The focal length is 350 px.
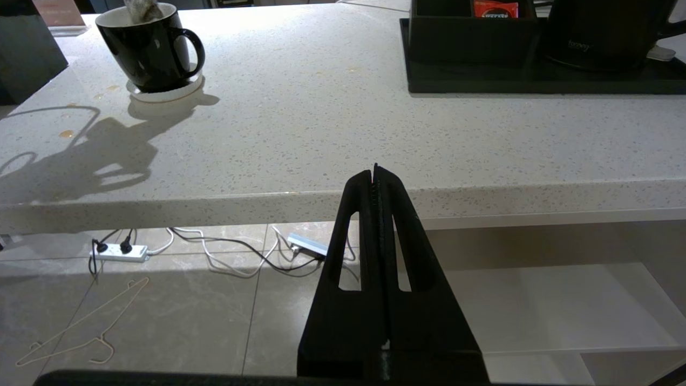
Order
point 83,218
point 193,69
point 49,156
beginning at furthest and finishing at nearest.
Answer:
point 193,69
point 49,156
point 83,218

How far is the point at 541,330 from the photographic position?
0.625 metres

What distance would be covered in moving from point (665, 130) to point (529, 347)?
424 mm

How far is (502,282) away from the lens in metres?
0.690

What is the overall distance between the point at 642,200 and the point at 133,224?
468 mm

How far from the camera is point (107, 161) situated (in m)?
0.353

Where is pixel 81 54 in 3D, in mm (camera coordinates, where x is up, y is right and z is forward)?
(238, -451, 587)

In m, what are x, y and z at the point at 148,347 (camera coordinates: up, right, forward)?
(-0.462, -0.581, 1.018)

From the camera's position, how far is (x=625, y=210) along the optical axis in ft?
1.059

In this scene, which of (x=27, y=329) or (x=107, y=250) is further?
(x=107, y=250)

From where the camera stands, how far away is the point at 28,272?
123.5 centimetres

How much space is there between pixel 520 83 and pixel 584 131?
0.312 ft

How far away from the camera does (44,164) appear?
0.353m

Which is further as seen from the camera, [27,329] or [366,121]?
[27,329]

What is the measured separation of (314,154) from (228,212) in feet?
0.338

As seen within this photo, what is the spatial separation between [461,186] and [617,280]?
0.618m

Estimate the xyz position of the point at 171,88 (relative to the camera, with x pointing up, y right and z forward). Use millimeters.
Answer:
(136, -222, 444)

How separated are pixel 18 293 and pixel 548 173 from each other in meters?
1.586

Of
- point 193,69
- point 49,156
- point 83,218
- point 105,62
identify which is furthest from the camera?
point 105,62

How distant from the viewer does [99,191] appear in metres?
0.316

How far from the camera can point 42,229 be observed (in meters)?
0.313

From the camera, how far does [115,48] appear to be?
0.403 metres
